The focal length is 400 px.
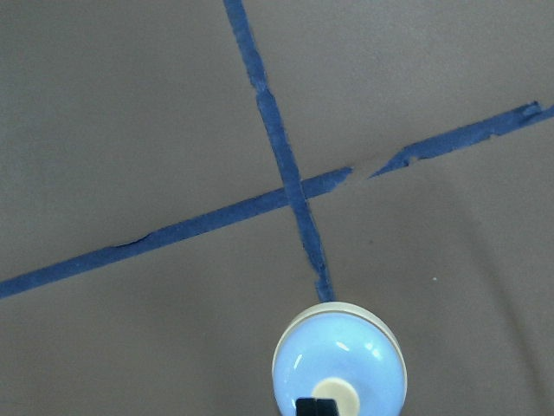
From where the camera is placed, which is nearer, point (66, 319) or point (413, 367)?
point (413, 367)

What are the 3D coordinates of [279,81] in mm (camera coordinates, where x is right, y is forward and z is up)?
(1, 216, 67)

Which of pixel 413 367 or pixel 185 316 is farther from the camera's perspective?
pixel 185 316

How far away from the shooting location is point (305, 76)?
0.213 m

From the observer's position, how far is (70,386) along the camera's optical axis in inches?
9.11

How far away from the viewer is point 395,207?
0.663 feet

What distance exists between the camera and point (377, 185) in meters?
0.204

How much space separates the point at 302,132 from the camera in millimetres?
212

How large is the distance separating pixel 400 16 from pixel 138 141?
0.157 m

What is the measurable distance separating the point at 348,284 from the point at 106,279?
137mm

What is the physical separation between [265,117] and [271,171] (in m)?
0.029

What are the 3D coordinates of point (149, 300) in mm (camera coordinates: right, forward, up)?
(-72, 225, -53)

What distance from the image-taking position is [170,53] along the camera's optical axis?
22.8 cm

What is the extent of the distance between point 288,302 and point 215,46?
0.146 m

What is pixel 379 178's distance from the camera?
20.4 cm

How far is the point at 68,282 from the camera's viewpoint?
0.769 ft

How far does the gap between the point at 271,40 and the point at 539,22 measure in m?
0.133

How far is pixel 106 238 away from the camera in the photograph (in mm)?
231

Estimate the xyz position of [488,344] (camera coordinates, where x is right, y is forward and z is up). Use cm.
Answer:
(10.1, 19.1, -6.6)

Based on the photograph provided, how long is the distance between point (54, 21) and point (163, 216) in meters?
0.140
